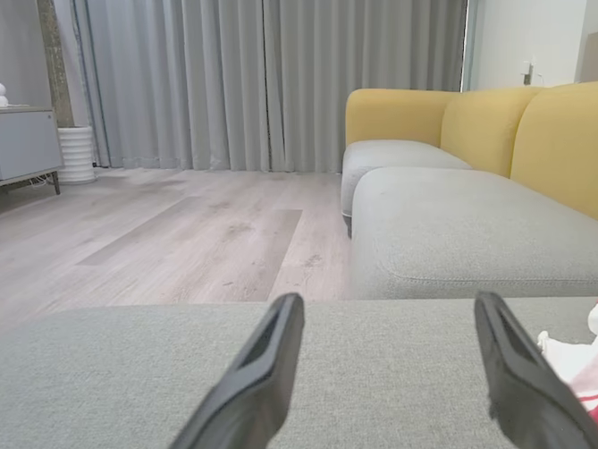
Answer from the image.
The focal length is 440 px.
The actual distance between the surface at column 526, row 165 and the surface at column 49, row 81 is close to 9.8 feet.
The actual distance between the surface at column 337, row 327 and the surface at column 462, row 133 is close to 6.8 feet.
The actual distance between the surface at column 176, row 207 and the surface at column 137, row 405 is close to 7.6 feet.
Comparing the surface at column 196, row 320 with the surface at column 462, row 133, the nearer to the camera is the surface at column 196, row 320.
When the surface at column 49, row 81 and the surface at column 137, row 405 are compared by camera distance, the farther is the surface at column 49, row 81.
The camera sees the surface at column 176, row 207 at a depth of 8.4 feet.
